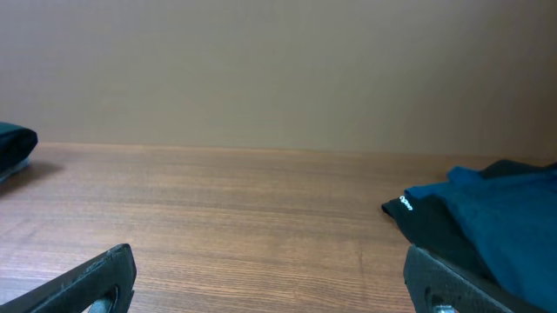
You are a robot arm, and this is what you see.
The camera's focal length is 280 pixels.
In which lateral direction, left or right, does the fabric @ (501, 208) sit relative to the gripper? right
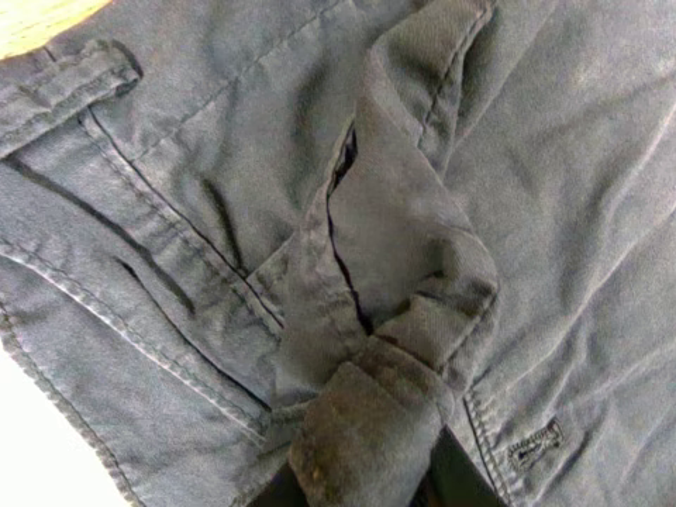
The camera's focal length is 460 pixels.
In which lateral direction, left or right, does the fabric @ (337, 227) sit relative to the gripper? left
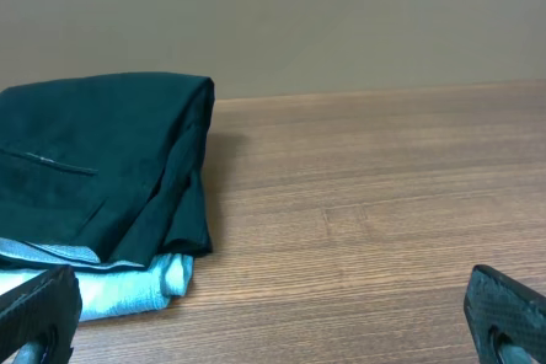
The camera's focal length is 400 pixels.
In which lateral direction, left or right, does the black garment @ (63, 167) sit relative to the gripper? left
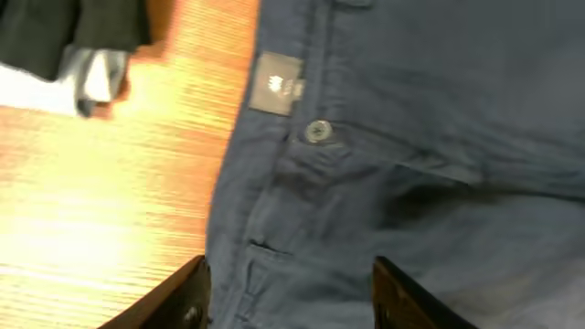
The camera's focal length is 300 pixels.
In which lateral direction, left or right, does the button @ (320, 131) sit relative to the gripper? right
